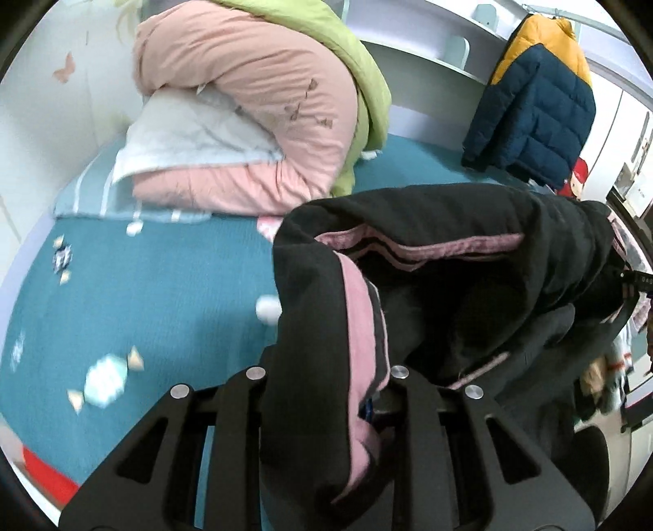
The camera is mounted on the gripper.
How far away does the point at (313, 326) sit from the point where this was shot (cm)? 7.2 centimeters.
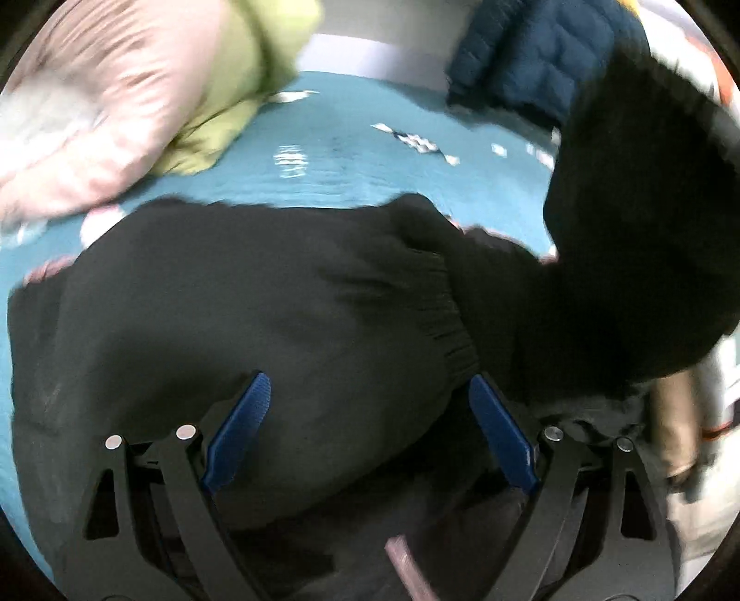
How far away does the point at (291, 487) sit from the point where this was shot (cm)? 9.5 centimeters.
